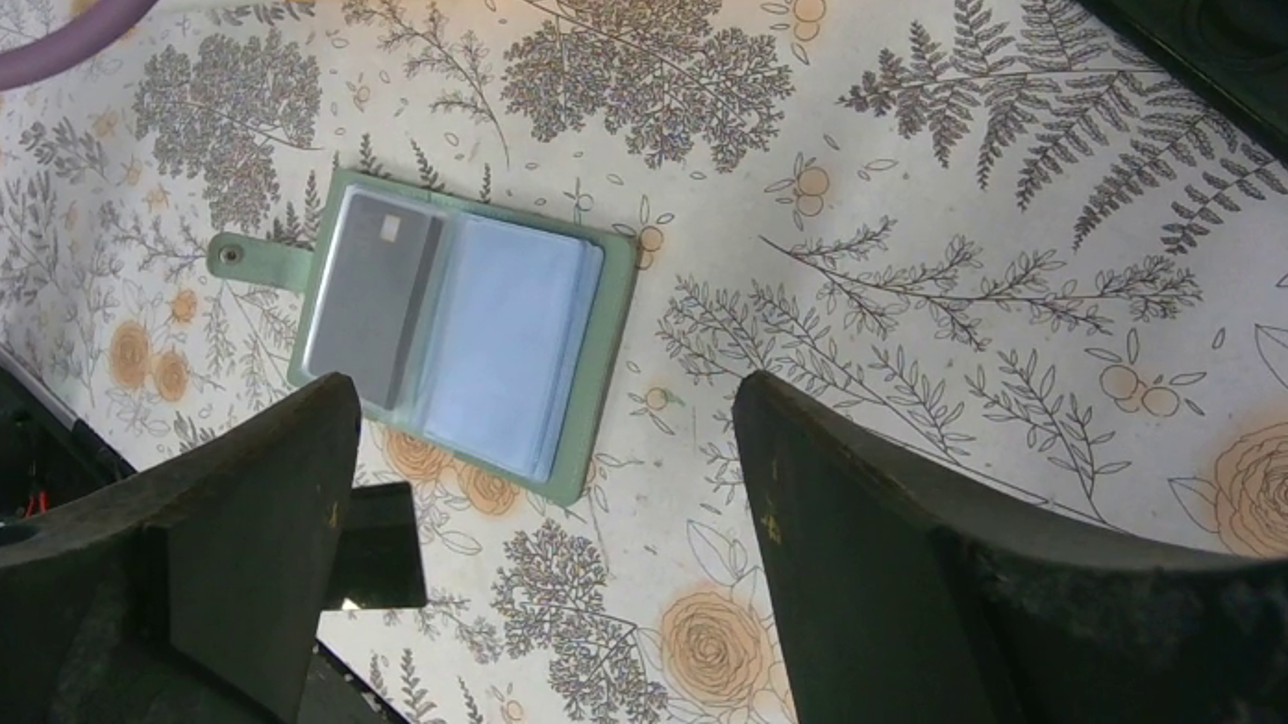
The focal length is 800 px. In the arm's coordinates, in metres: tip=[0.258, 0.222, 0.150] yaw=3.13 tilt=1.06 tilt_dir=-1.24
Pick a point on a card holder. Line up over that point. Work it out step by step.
Card holder: at (517, 337)
Where the gripper would land: (768, 373)
Gap right in the image: about -0.094 m
Gap up in the image: about 0.013 m
Image right, in the arm's axes = (cos(yaw), sin(yaw)) = (cos(3.13), sin(3.13)) = (-1.000, 0.012)
Image up, in the arm's axes = (-sin(yaw), cos(yaw)) = (-0.012, -1.000)
Move = gap right * image right + gap up * image up = -0.094 * (-1.000, 0.012) + 0.013 * (-0.012, -1.000) = (0.094, -0.014) m
Target = tip + move = (0.258, 0.222) + (0.094, -0.014) = (0.352, 0.208) m
Length of the move = sqrt(0.094^2 + (-0.014)^2) = 0.095 m
Lined up before the move (within 0.02 m)? 0.095 >= 0.02, so no
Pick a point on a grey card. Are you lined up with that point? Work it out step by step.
Grey card: at (376, 289)
Where the gripper would land: (768, 373)
Gap right in the image: about -0.167 m
Gap up in the image: about 0.035 m
Image right, in the arm's axes = (cos(yaw), sin(yaw)) = (cos(3.13), sin(3.13)) = (-1.000, 0.012)
Image up, in the arm's axes = (-sin(yaw), cos(yaw)) = (-0.012, -1.000)
Move = gap right * image right + gap up * image up = -0.167 * (-1.000, 0.012) + 0.035 * (-0.012, -1.000) = (0.167, -0.037) m
Target = tip + move = (0.258, 0.222) + (0.167, -0.037) = (0.425, 0.185) m
Length of the move = sqrt(0.167^2 + (-0.037)^2) = 0.171 m
Lined up (within 0.02 m)? 0.171 >= 0.02, so no
